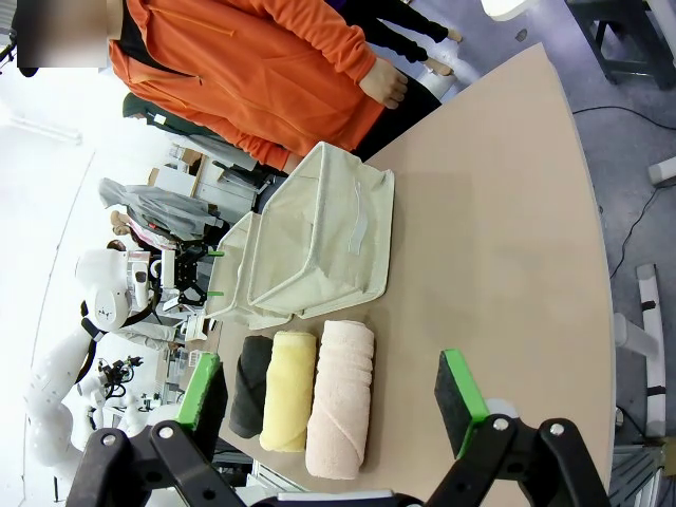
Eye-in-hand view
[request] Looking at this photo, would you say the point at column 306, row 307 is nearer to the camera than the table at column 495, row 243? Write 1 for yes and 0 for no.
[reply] 0
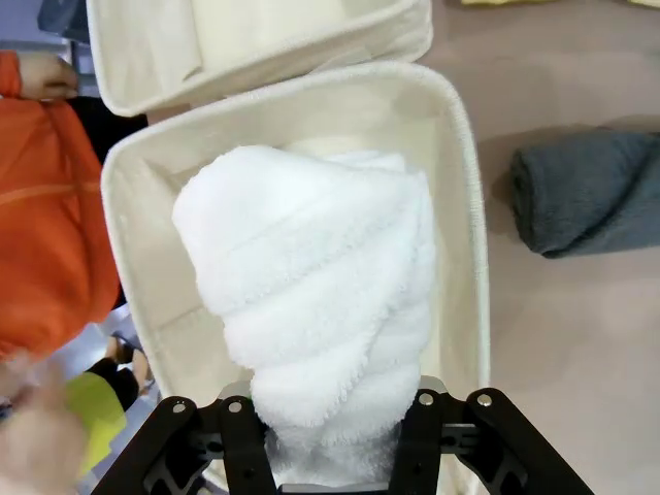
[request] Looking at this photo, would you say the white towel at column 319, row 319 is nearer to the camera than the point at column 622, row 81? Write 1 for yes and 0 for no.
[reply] 1
